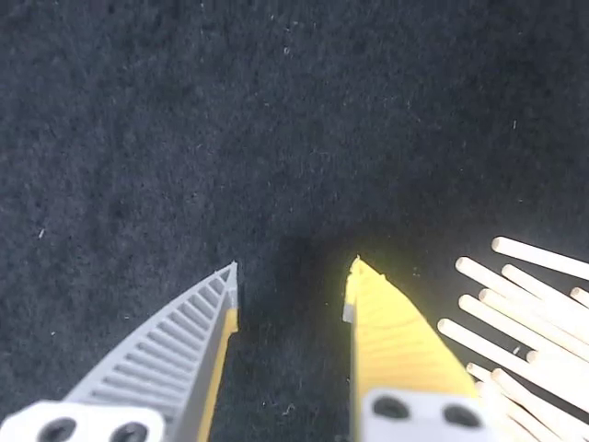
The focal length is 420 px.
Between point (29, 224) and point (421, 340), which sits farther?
point (29, 224)

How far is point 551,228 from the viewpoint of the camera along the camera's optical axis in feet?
0.477

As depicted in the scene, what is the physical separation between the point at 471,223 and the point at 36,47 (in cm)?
15.3

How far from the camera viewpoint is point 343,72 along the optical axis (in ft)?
0.445

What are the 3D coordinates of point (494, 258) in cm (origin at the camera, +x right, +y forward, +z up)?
(7.3, 14.6, -1.5)

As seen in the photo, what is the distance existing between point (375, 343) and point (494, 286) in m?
0.072

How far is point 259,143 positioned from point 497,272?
9.3 centimetres

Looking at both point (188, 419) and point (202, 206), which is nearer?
point (188, 419)

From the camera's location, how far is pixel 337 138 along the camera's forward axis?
5.46 inches

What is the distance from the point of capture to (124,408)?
7.4 centimetres

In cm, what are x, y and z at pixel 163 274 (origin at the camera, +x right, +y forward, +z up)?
(-4.1, 14.3, -2.0)

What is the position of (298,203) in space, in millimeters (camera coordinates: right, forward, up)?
(5, 141, 4)

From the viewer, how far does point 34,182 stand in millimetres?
137

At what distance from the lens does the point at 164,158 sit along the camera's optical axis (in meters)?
0.137

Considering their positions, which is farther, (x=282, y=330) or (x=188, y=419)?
(x=282, y=330)

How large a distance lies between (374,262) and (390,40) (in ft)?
0.240

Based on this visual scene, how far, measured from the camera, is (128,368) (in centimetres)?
8.8

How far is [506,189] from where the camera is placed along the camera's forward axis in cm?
14.3

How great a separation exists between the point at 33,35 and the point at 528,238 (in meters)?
0.176

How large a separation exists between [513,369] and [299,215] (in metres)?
0.095

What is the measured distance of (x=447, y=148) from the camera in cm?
14.1
